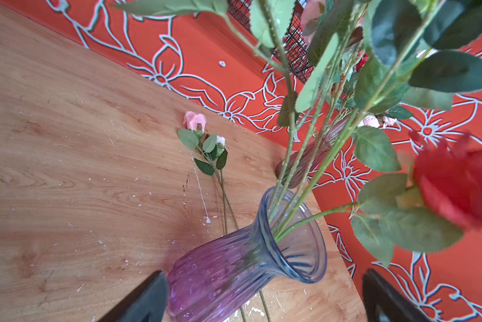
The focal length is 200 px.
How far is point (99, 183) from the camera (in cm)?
31.8
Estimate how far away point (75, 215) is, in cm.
27.5
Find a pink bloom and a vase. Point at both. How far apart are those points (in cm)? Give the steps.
Pink bloom: pixel (195, 119), depth ≈ 50.8 cm
Vase: pixel (215, 278), depth ≈ 24.6 cm
Offset in the image plane ≈ 25.8 cm
Depth offset = 50.8 - 24.6 = 26.2 cm
Distance = √(offset in the image plane² + depth offset²) = √(25.8² + 26.2²) = 36.8 cm
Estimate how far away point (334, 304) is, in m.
0.56
